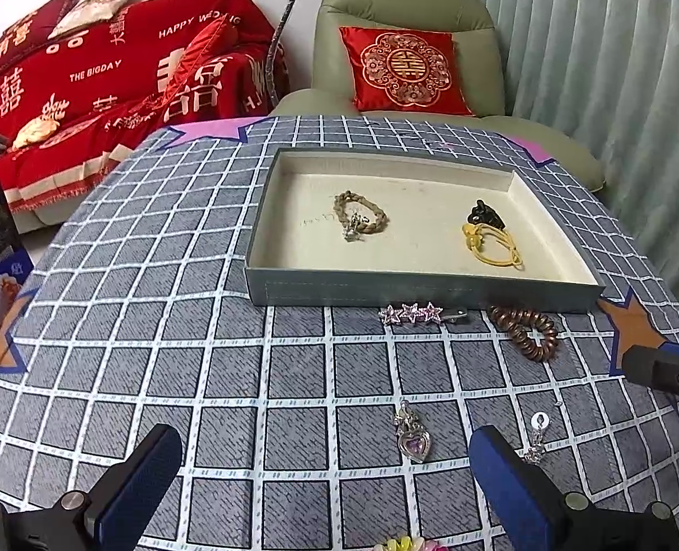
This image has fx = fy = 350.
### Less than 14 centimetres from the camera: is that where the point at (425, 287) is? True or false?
False.

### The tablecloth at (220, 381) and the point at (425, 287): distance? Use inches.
5.8 inches.

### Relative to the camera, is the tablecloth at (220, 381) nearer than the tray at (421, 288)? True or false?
True.

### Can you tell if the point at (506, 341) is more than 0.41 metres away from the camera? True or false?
False.

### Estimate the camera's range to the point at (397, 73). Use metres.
1.015 metres.

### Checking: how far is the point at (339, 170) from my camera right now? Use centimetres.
39.1 centimetres.

